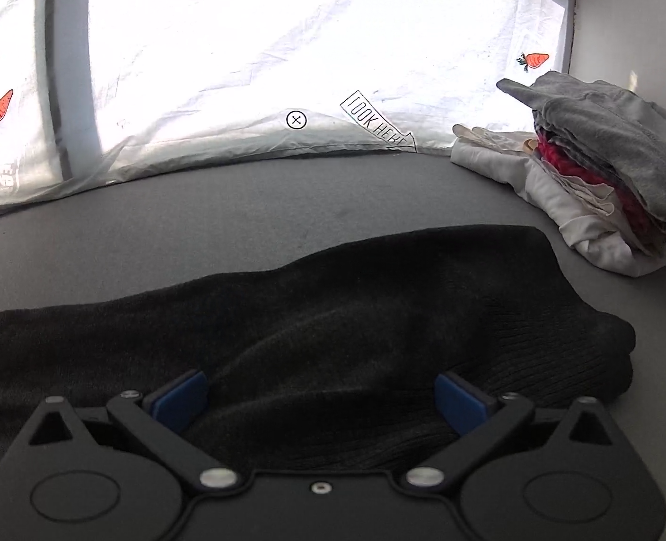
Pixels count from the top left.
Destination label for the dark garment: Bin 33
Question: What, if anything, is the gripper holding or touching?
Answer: Possibly touching the dark fabric

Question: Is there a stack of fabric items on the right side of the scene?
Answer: Yes, a stack of fabric items is on the right side.

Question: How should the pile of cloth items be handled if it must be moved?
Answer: Support it from underneath to keep it stacked.

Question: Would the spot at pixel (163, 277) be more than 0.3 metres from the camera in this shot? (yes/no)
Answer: No.

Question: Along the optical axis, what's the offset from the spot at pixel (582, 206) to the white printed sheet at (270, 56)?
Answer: 0.105 metres.

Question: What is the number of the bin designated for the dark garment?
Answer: The dark garment is designated for bin 33.

